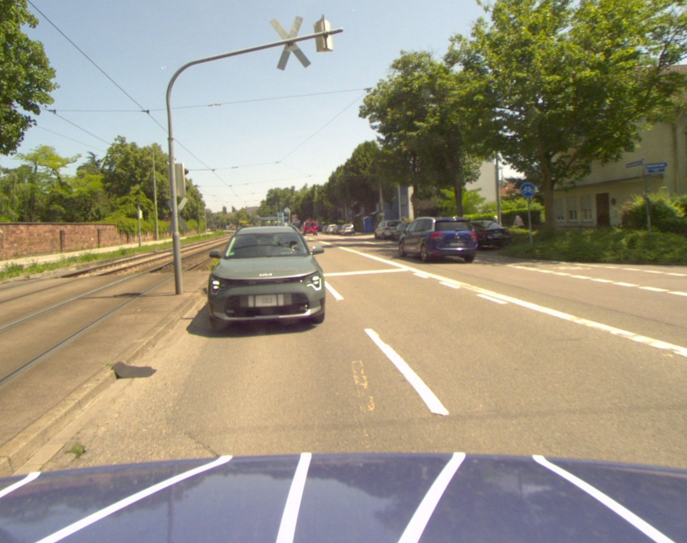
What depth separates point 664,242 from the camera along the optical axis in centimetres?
1618

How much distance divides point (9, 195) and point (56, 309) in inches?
1889

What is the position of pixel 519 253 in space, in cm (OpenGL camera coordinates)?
(712, 86, -1925)

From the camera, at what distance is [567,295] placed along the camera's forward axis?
9.73 m

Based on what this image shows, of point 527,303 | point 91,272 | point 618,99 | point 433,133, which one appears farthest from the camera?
point 433,133

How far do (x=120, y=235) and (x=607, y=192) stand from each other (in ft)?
129

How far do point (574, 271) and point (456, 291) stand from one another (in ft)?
19.2

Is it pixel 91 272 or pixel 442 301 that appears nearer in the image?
pixel 442 301

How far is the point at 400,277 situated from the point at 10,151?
1727 centimetres

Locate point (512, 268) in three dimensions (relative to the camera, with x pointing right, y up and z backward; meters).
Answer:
(5.32, 0.17, -15.08)

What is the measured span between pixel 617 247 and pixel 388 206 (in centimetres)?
4656

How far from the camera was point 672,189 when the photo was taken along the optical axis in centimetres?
2320

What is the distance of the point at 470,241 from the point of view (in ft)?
48.4

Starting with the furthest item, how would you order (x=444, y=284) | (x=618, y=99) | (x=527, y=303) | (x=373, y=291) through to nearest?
(x=618, y=99) → (x=444, y=284) → (x=373, y=291) → (x=527, y=303)

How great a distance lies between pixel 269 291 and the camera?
6.41 meters

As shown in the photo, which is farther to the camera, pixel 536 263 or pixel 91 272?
pixel 91 272

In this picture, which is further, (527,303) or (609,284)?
(609,284)

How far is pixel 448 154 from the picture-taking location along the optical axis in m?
30.5

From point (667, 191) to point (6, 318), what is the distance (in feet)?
89.2

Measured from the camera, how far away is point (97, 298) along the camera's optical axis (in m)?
10.8

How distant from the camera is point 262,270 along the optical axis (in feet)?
22.8

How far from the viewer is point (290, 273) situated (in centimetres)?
675

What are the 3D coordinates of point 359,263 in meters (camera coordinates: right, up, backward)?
(0.54, 0.38, -17.90)
